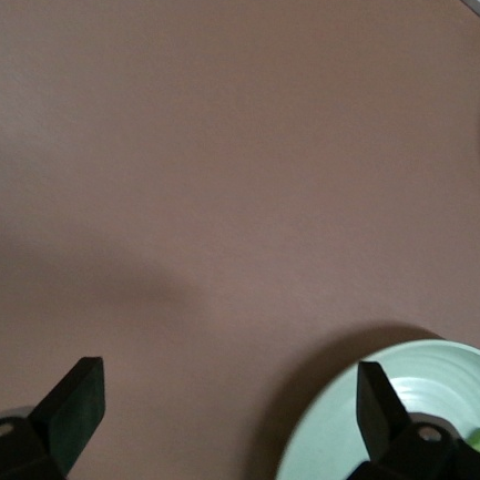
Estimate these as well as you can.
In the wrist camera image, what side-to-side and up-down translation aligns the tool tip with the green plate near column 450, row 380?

right 13.8 cm and down 5.6 cm

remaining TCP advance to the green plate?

11.6 cm

